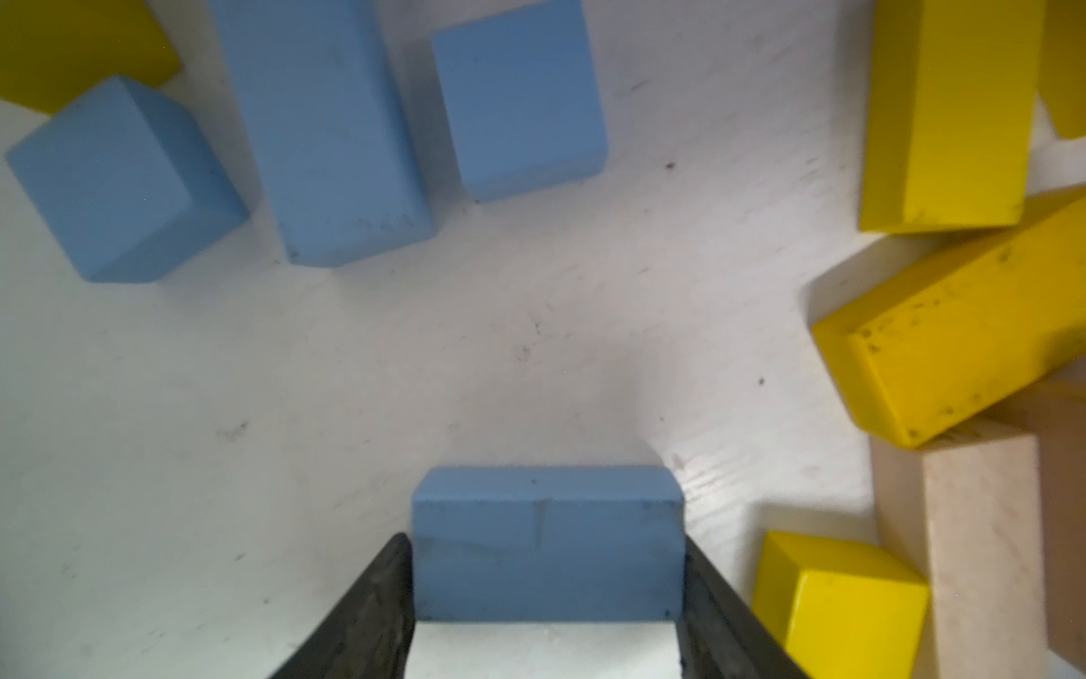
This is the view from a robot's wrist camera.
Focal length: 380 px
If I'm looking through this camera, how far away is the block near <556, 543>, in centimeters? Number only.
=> 8.2
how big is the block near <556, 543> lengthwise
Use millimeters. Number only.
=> 59
